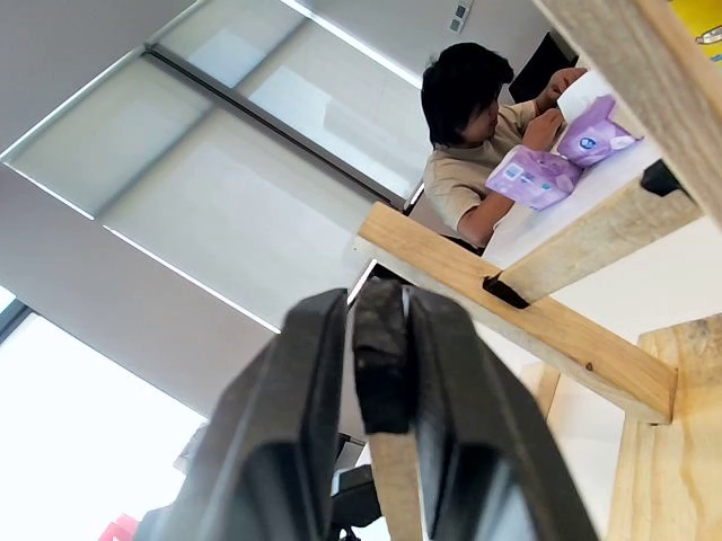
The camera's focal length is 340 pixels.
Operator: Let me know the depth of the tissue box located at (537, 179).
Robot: I'd say 58.8 cm.
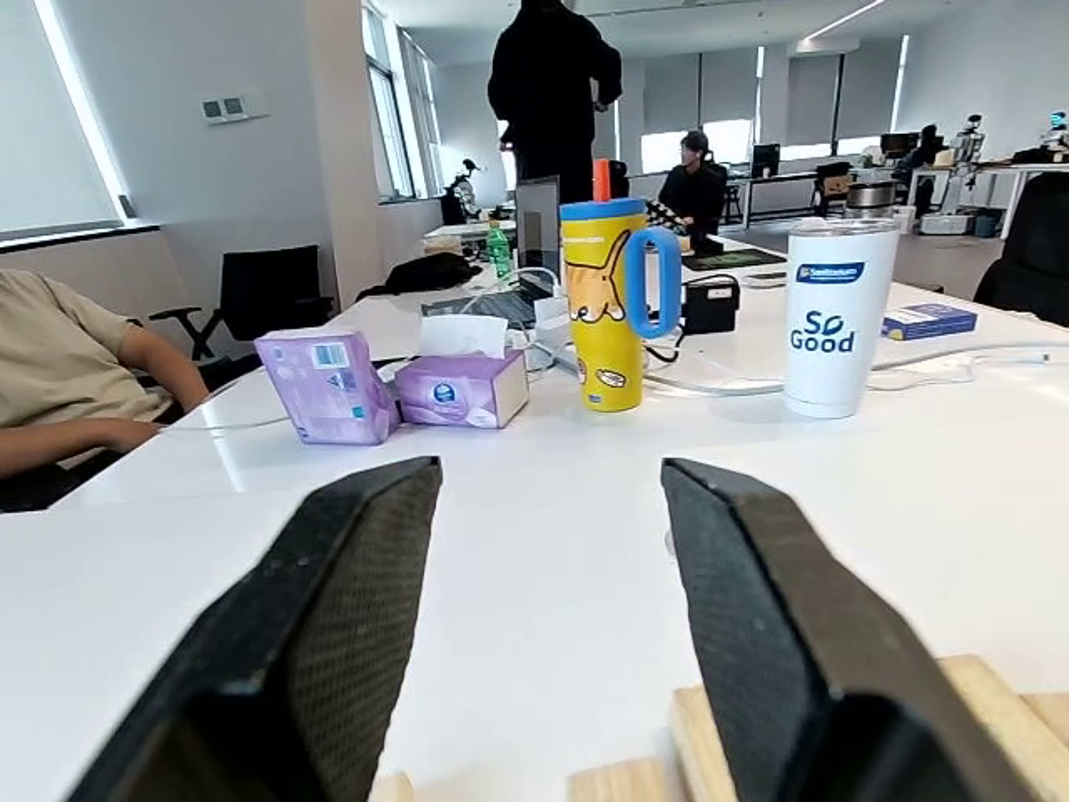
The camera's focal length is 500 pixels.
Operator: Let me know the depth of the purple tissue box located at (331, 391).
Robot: I'd say 50.9 cm.
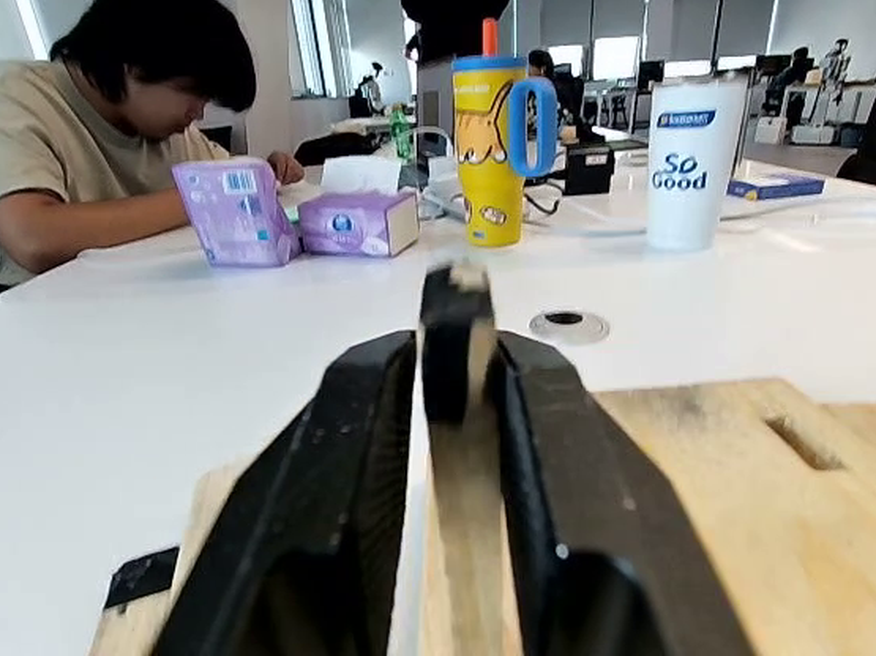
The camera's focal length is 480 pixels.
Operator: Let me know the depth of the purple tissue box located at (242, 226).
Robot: I'd say 53.9 cm.
